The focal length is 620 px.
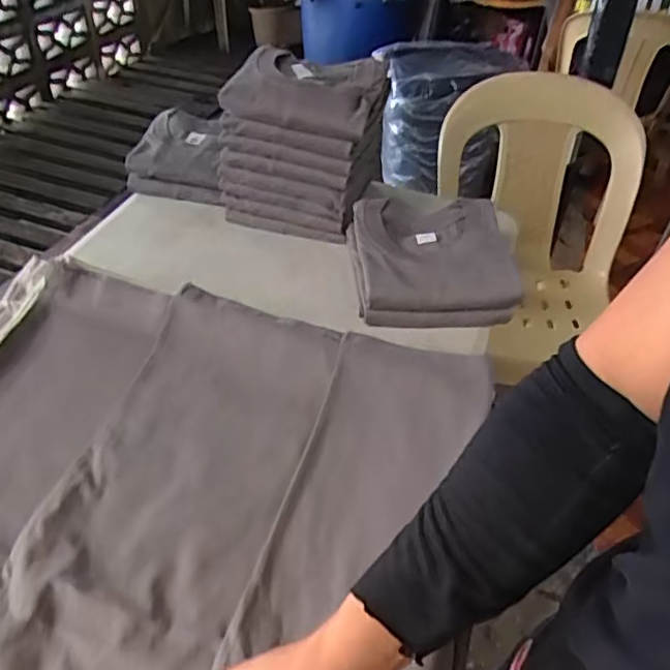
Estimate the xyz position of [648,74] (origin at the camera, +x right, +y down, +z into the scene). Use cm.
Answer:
(107.1, -88.7, 212.6)

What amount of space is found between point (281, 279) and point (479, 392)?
375 mm

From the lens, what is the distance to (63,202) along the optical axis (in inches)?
104.93

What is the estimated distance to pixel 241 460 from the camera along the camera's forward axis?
609 millimetres

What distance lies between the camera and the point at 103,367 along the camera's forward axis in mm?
700

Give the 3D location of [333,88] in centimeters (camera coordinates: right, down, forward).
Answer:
(-0.2, -35.7, 90.2)

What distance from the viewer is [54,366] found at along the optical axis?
26.90 inches

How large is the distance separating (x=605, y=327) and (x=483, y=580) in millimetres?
159

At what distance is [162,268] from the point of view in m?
0.948

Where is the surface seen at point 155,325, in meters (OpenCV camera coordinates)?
(-0.205, -0.011, 0.710)

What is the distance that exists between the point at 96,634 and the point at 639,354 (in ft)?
1.380

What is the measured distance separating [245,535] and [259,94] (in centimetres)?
58.9

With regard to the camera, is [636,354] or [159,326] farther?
[159,326]

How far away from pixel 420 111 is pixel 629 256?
3.110 ft

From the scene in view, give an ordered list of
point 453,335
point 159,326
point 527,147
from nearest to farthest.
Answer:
point 159,326 < point 453,335 < point 527,147

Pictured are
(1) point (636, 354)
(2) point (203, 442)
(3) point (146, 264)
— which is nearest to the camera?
(1) point (636, 354)

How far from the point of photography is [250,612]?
48.2 cm

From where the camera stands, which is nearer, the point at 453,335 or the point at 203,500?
the point at 203,500

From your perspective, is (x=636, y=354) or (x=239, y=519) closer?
(x=636, y=354)

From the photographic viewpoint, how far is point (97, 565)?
50.8 cm

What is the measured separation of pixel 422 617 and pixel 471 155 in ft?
7.268

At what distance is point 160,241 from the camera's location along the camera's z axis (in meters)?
0.959

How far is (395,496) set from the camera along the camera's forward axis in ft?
1.953
